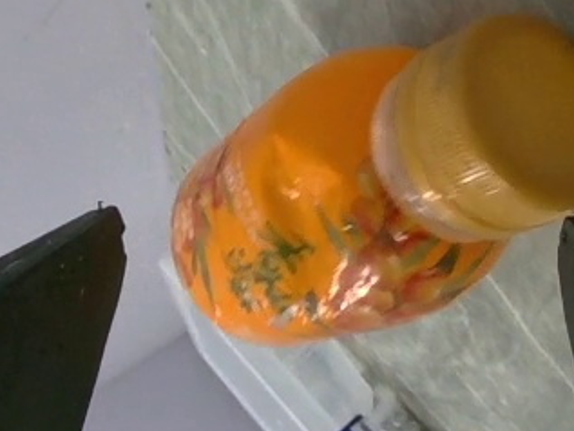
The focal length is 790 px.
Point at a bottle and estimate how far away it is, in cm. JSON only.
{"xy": [415, 153], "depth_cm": 14.1}
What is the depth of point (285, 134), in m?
0.167
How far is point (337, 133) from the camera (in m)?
0.161
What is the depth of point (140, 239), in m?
0.597
